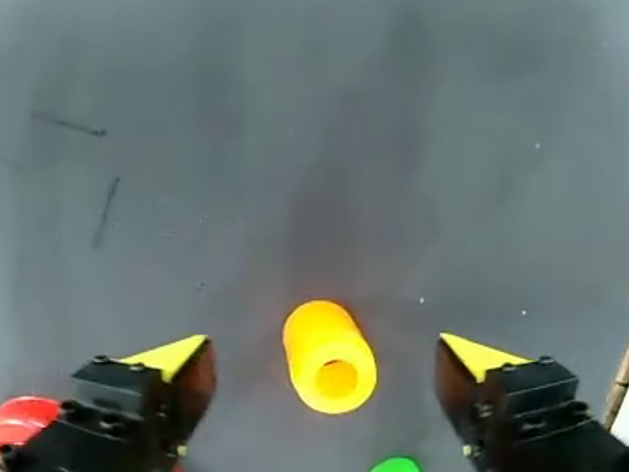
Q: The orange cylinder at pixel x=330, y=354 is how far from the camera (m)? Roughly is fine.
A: 0.11
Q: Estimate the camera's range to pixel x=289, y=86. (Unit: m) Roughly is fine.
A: 0.15
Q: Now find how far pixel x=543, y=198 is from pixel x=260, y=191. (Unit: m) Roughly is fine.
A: 0.14
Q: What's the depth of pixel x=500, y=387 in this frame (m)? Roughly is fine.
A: 0.07
